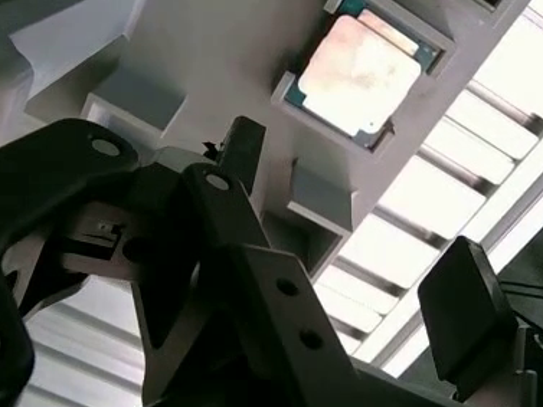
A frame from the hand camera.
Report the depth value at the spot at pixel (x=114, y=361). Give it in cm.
~37.4 centimetres
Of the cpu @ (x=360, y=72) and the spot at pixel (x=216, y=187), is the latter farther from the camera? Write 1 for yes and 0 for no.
0
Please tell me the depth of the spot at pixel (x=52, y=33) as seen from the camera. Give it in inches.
~6.8 inches
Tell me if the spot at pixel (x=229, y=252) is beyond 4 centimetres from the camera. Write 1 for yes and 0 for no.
1
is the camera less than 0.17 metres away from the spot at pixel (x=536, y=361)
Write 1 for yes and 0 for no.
1
